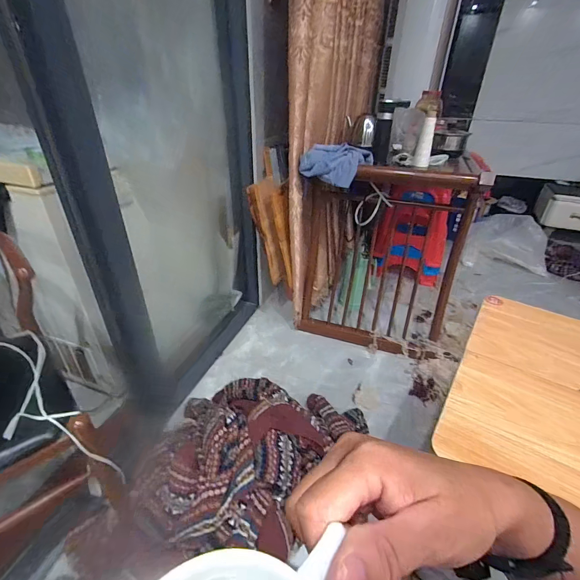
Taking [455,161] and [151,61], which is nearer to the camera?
[151,61]

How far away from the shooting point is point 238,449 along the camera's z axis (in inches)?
28.40

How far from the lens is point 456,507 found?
0.16 m

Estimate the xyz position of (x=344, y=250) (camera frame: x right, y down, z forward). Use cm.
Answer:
(23.5, -17.3, 140.1)

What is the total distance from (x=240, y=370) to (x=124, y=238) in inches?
25.85

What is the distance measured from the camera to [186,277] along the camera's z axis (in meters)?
1.31

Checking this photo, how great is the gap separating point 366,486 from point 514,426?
457 millimetres

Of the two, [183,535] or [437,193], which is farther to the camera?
[437,193]

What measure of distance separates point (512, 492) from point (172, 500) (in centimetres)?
66.2

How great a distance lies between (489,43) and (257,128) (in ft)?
4.73

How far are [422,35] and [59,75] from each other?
5.109 ft

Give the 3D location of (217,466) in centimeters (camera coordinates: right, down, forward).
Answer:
(-15.4, 37.5, 68.7)

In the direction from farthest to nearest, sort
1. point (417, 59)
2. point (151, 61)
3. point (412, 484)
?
1. point (417, 59)
2. point (151, 61)
3. point (412, 484)

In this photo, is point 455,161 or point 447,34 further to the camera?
point 447,34

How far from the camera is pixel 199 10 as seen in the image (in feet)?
3.24

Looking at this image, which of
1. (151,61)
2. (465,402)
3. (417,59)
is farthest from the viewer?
(417,59)

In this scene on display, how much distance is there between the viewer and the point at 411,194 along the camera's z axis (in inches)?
56.29

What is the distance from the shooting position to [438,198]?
53.90 inches

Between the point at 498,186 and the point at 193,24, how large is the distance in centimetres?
174.2

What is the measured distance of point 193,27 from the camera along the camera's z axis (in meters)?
1.01

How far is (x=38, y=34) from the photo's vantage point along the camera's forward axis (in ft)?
1.74

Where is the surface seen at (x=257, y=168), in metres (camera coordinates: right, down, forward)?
(-0.124, -0.461, 1.224)

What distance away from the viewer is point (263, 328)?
138.7 centimetres
